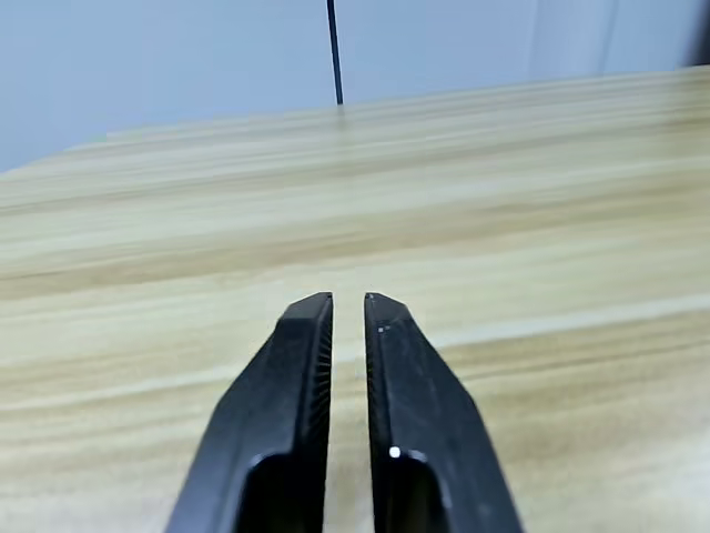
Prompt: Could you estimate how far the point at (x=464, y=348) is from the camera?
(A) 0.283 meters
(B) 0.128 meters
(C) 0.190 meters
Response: B

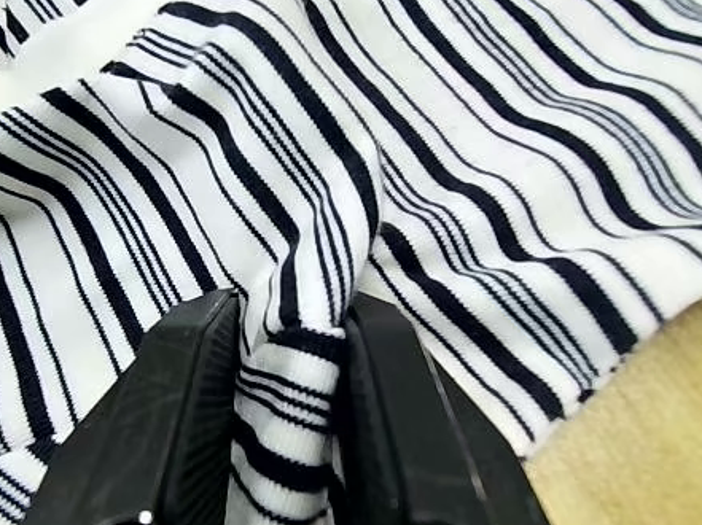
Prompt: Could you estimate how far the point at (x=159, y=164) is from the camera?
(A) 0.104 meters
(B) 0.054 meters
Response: A

